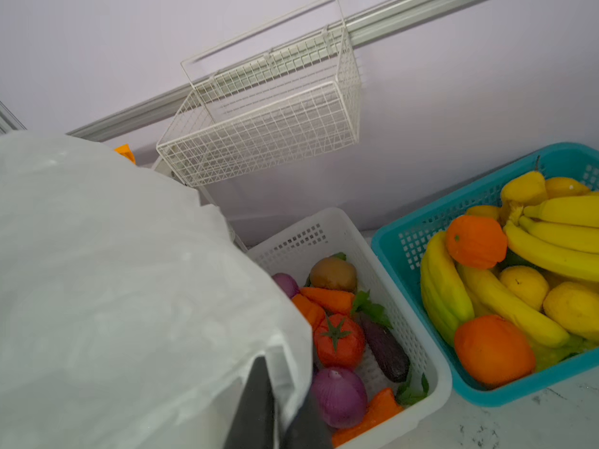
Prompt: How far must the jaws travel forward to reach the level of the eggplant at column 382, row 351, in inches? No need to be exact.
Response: 10 in.

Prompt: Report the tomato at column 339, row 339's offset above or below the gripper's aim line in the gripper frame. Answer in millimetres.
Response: Down by 313 mm.

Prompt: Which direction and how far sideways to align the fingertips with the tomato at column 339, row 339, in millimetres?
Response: Right by 102 mm.

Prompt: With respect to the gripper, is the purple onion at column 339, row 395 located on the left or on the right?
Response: Right.

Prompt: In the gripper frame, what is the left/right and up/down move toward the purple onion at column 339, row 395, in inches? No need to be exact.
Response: Right by 3 in, down by 12 in.

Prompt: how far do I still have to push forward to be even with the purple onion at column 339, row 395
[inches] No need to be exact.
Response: 7 in.

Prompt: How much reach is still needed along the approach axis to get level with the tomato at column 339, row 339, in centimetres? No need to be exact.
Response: 26 cm.

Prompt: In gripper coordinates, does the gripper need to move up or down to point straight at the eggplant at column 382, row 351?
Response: Down.

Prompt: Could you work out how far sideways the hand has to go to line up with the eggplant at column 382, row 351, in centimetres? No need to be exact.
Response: Right by 16 cm.

